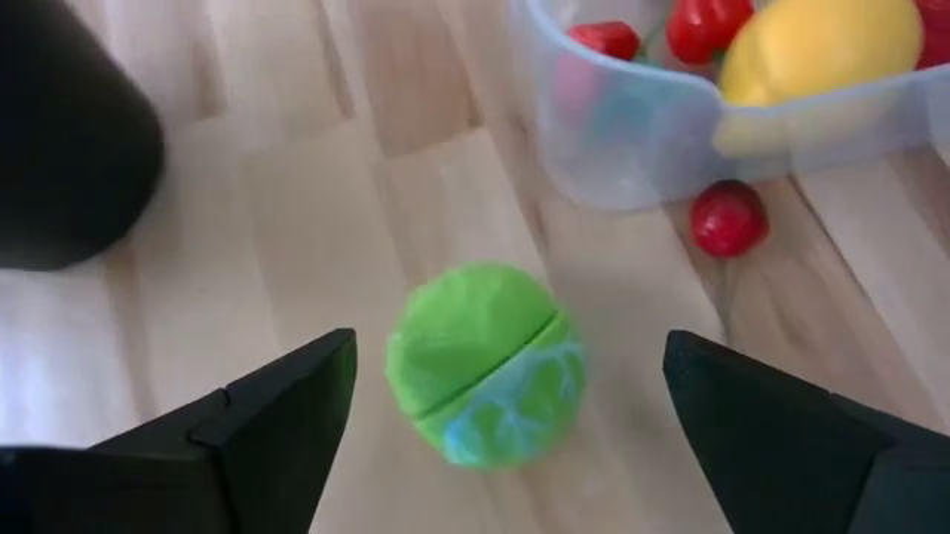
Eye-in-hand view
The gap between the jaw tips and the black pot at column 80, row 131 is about 141 millimetres.
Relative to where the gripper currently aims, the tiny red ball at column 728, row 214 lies 58 millimetres to the right and 25 millimetres up.
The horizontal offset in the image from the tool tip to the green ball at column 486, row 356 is 8 millimetres to the left.
